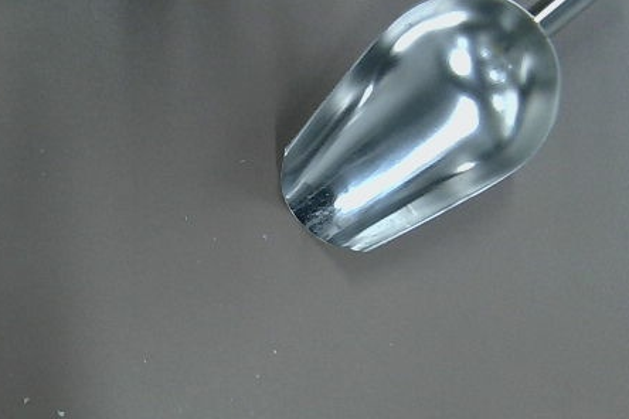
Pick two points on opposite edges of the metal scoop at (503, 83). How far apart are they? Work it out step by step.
Physical size: about 9.2 cm
Edge pixels: (422, 2), (550, 130)
Size in the image = sqrt((550 - 422)^2 + (130 - 2)^2) = 181 px
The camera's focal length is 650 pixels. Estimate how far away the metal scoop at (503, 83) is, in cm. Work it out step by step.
Depth = focal length * physical size / size in the image = 650 * 9.2 / 181 = 33.0 cm
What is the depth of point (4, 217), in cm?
34.3
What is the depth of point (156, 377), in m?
0.353
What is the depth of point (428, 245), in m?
0.368
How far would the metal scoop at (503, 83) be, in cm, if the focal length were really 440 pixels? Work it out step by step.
Depth = focal length * physical size / size in the image = 440 * 9.2 / 181 = 22.4 cm
